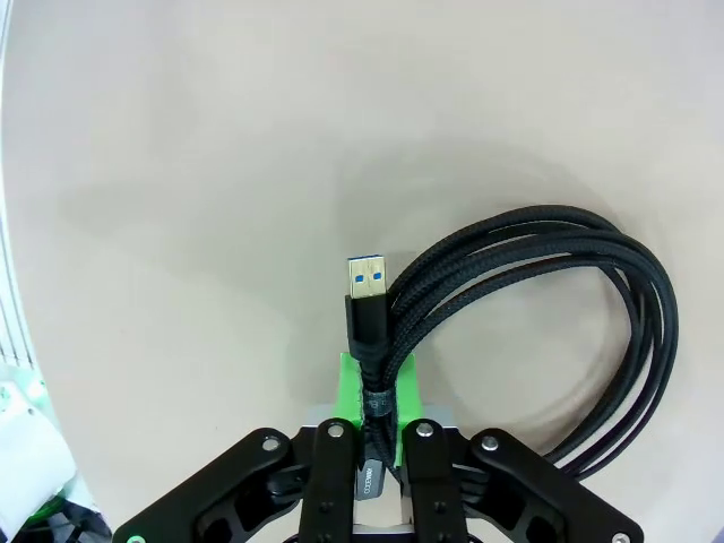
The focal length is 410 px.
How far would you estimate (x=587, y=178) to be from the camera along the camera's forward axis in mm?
145

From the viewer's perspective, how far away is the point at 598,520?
7.2 cm

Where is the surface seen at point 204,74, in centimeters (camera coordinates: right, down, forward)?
(-6.2, -8.0, 13.7)

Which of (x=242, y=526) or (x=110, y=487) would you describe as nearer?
(x=242, y=526)

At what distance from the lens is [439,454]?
9.7 centimetres

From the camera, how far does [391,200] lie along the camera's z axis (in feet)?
0.499

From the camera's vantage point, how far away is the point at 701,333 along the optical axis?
167mm

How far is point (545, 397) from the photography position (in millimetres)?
180

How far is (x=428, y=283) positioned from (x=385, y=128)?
0.192 ft

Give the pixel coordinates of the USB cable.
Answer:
[533,226]

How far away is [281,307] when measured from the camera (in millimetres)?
169

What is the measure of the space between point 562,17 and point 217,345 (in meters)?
0.203

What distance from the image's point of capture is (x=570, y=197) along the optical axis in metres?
0.148

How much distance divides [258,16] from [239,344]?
0.451ft

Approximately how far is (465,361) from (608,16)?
0.163 metres

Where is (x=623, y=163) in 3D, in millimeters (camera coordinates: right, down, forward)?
(108, -49, 142)

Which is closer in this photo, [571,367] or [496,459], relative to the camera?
[496,459]

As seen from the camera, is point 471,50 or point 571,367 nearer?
point 471,50
